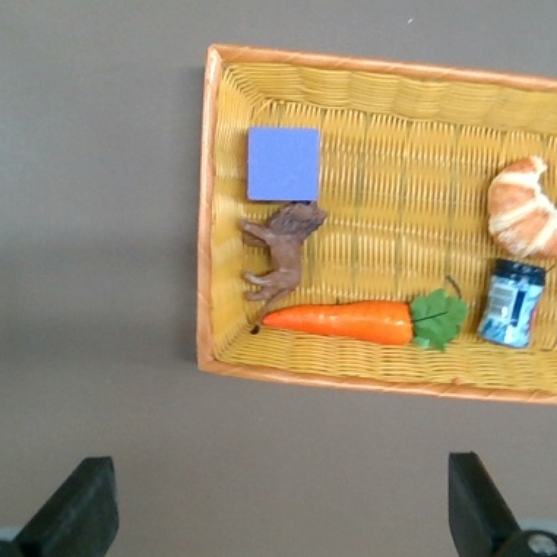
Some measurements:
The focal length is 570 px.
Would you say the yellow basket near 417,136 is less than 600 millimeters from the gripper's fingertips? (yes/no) yes
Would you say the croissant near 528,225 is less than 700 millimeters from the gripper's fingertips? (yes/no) yes
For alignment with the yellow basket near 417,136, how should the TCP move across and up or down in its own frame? right 107 millimeters, up 130 millimeters
